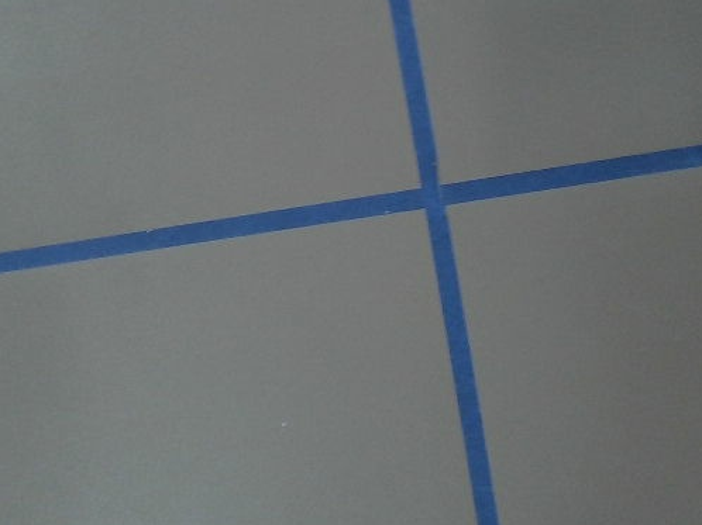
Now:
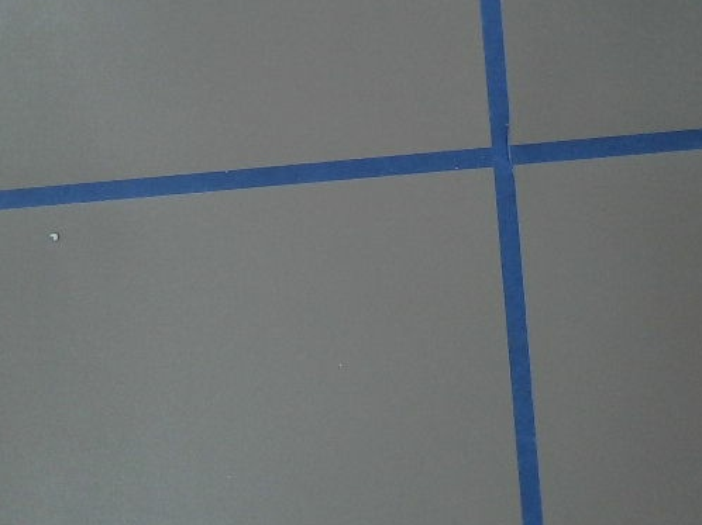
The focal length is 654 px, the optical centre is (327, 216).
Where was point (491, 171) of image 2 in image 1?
[423, 212]
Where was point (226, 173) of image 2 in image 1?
[148, 233]
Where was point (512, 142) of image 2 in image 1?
[442, 182]
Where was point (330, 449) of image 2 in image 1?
[277, 514]
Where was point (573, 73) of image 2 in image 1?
[499, 106]
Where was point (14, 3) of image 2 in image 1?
out of view
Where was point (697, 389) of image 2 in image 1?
[653, 426]
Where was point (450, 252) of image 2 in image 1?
[386, 300]
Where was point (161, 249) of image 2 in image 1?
[87, 317]
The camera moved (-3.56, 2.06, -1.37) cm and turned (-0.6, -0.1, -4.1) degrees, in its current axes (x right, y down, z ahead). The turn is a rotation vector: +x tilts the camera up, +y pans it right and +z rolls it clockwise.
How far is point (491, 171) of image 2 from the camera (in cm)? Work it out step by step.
In image 1: (423, 212)
Lens distortion: small
Corrected for the turn = (423, 212) rotated by (0.6, 0.1, 4.1) degrees = (424, 212)
Disparity in x = 424 - 491 = -67 px
Pixels from centre = 424 - 327 = 97 px
Depth = (focal length · move right - pixels from centre · move ahead) / disparity = (654 · (-3.56) - 97 · (-1.37)) / (-67) = (-2328.24 - (-132.89)) / (-67) = -2195.35 / (-67) = 32.8 cm
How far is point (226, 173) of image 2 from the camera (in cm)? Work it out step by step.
In image 1: (148, 233)
Lens distortion: small
Corrected for the turn = (148, 233) rotated by (0.6, 0.1, 4.1) degrees = (149, 213)
Disparity in x = 149 - 226 = -77 px
Pixels from centre = 149 - 327 = -178 px
Depth = (focal length · move right - pixels from centre · move ahead) / disparity = (654 · (-3.56) - (-178) · (-1.37)) / (-77) = (-2328.24 - 243.86) / (-77) = -2572.1 / (-77) = 33.4 cm
